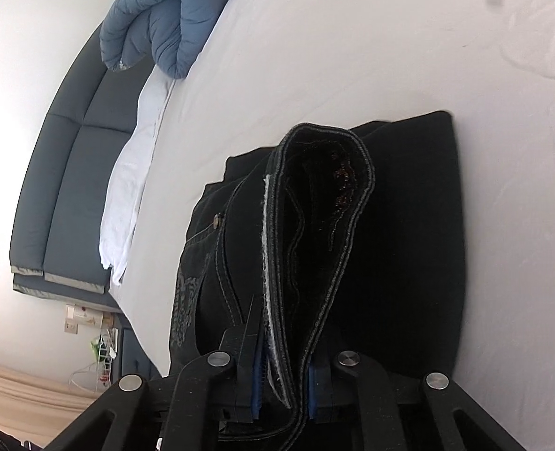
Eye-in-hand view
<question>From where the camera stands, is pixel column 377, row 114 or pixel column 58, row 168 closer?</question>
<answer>Pixel column 377, row 114.</answer>
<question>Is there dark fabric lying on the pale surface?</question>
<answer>Yes, there is.</answer>
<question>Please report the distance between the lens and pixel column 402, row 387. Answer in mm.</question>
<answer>73 mm.</answer>
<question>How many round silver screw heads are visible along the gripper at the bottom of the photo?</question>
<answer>There are four round silver screw heads.</answer>
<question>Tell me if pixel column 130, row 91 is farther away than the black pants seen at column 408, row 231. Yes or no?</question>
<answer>Yes.</answer>
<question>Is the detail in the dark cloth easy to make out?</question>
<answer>Only partly, since the edges and seams show up but the darkest areas of the cloth lose most of their detail.</answer>
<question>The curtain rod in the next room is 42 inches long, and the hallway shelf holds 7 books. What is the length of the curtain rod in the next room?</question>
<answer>The curtain rod in the next room is 42 inches long.</answer>
